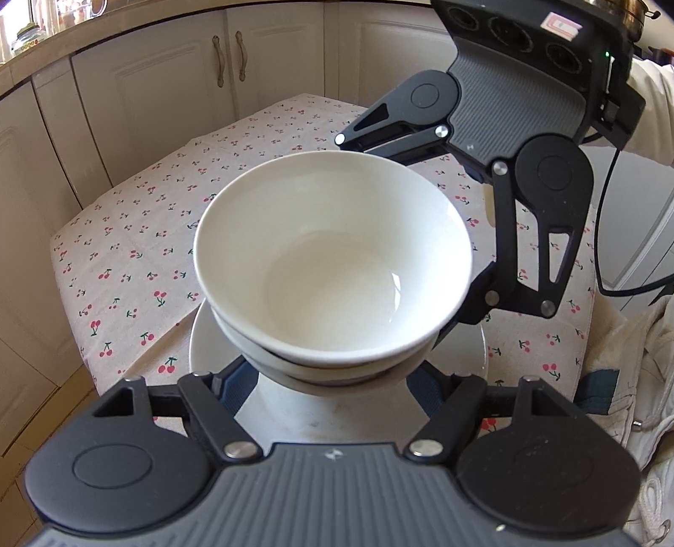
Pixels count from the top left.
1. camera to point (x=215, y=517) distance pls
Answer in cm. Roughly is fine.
Roughly 4 cm.
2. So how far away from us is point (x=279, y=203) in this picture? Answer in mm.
Roughly 150 mm.
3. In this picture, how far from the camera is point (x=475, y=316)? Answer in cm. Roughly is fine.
Roughly 14 cm.
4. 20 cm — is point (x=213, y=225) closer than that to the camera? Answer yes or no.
Yes.
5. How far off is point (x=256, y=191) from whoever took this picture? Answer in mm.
Roughly 141 mm.
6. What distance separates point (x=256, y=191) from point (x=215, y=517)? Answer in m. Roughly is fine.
Roughly 0.13 m.
